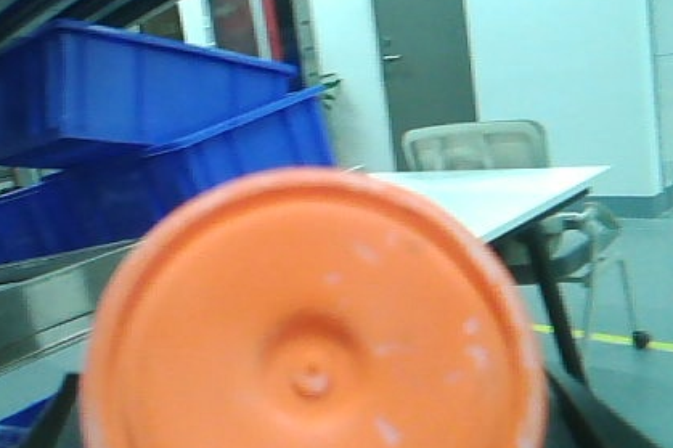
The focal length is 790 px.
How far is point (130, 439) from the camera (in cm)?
8.1
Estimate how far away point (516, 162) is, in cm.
279.1
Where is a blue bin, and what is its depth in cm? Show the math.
Position in the image: (74, 92)
Opposite edges: (128, 32), (144, 144)
Size in pixels = √((144 - 128)² + (144 - 32)²) = 113 px
Physical size ≈ 16.3 cm
Distance = focal length · physical size / size in pixels = 790 · 16.3 / 113 = 114.0 cm
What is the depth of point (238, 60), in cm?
122.9
